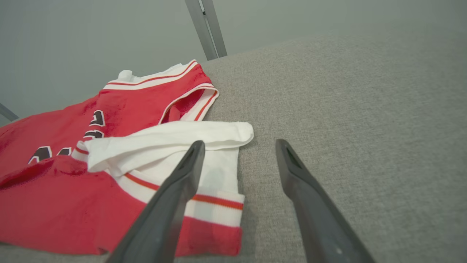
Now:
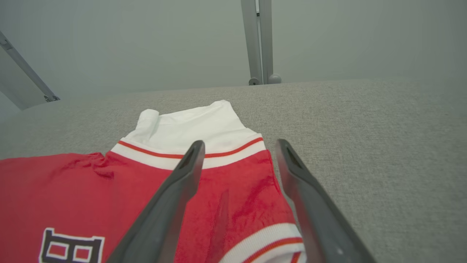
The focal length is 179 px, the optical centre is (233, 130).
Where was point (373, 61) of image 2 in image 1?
[309, 29]
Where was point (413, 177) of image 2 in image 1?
[303, 85]
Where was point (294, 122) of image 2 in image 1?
[228, 75]
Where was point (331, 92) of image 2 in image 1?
[259, 51]
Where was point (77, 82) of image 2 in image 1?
[43, 101]
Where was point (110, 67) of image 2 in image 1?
[73, 79]
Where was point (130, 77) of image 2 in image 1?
[95, 85]
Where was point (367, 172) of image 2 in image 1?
[273, 90]
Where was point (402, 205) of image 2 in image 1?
[293, 101]
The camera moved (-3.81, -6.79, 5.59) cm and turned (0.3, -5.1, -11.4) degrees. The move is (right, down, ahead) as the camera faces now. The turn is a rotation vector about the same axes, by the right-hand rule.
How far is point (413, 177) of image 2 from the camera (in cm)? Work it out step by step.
In image 1: (303, 85)
Lens distortion: too large to triangulate
Estimated depth ≈ 13.6 cm
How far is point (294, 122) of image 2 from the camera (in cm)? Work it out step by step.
In image 1: (228, 75)
Lens distortion: small
With the camera's turn undone = (228, 75) rotated by (-0.3, 5.1, 11.4) degrees = (255, 77)
Parallax in y = 77 − 122 = -45 px
Pixels from centre = 77 − 130 = -53 px
Depth = (focal length × move down − pixels from centre × move ahead) / parallax = (179 × (-6.79) − (-53) × 5.59) / (-45) = (-1215.41 − (-296.27)) / (-45) = -919.14 / (-45) = 20.4 cm
